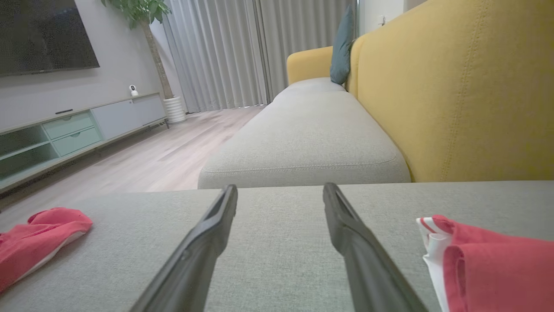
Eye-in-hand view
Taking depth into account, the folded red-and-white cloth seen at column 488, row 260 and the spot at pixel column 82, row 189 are 2053 millimetres apart.
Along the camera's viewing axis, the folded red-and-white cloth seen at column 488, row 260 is 127 millimetres out.
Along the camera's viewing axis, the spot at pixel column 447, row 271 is 145 millimetres out.
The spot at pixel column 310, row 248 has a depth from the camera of 222 millimetres.
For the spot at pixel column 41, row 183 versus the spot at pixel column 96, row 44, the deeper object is the spot at pixel column 96, row 44.
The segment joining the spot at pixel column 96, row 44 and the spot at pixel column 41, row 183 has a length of 1654 millimetres.
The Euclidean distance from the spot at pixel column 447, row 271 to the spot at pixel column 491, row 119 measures 352 millimetres.
